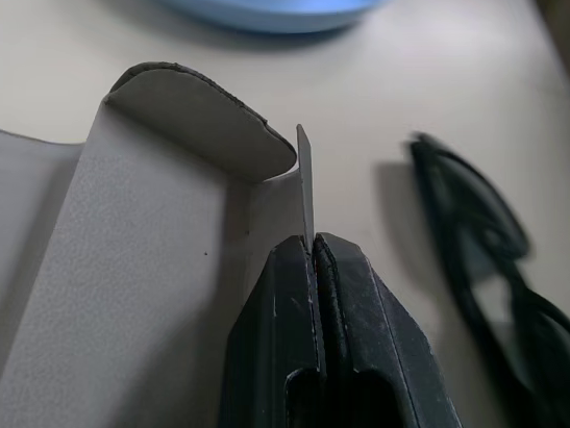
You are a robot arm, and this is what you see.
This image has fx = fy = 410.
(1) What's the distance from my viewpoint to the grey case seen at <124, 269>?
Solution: The camera is 94 millimeters from the grey case seen at <124, 269>.
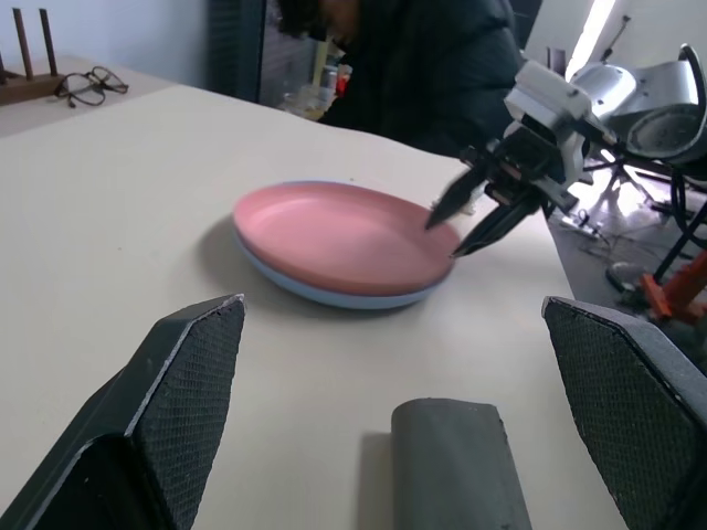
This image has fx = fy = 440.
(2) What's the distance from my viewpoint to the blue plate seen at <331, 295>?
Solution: The camera is 291 millimeters from the blue plate seen at <331, 295>.
